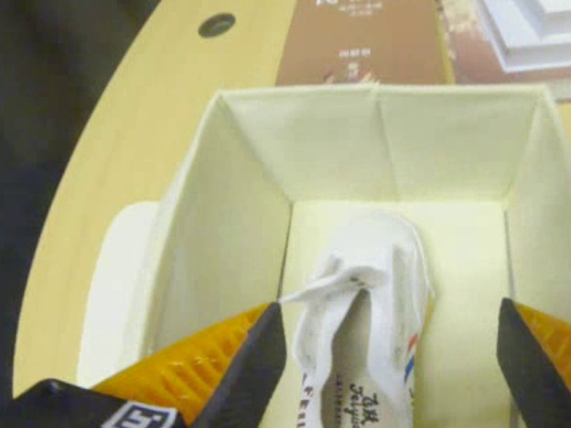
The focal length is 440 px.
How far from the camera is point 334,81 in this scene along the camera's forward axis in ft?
1.34

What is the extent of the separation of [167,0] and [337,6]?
369 millimetres

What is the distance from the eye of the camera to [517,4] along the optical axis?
343 millimetres

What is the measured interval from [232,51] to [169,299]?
0.44 meters

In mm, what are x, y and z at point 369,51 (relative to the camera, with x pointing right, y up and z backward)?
(81, 189, -415)

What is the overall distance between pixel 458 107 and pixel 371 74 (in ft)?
0.65

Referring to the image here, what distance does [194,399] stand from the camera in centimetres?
10.2

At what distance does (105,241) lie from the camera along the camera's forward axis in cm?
44.8

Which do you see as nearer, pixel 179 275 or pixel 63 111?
pixel 179 275

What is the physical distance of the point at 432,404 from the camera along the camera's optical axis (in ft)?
0.94

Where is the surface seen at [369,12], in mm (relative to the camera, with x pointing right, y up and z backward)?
(87, 262, -447)

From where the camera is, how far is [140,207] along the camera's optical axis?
0.45 metres

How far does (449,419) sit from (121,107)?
54.9 centimetres

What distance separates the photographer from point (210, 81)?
525 millimetres

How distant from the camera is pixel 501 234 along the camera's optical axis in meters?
0.32

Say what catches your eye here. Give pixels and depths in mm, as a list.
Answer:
- open cream fabric storage box (229, 183): 273 mm
- brown book (362, 28): 436 mm

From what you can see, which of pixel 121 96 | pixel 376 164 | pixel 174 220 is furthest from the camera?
pixel 121 96

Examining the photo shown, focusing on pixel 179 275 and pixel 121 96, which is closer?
pixel 179 275
